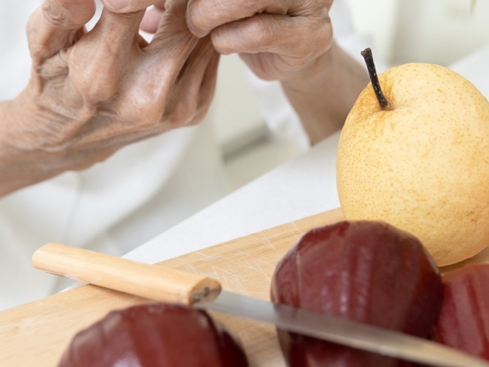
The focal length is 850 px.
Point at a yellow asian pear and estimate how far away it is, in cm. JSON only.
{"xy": [427, 160], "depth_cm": 36.4}
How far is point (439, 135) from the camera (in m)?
0.368
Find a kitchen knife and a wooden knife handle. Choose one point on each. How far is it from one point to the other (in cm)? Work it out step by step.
Kitchen knife: pixel (249, 306), depth ~ 31.8 cm
Wooden knife handle: pixel (125, 274), depth ~ 34.9 cm
Difference in the image plane ~ 5.4 cm
Depth difference = 34.9 - 31.8 = 3.1 cm
Distance = sqrt(difference in the image plane**2 + depth difference**2) = sqrt(5.4**2 + 3.1**2) = 6.2 cm
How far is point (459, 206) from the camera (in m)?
0.368
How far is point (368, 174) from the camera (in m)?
0.374
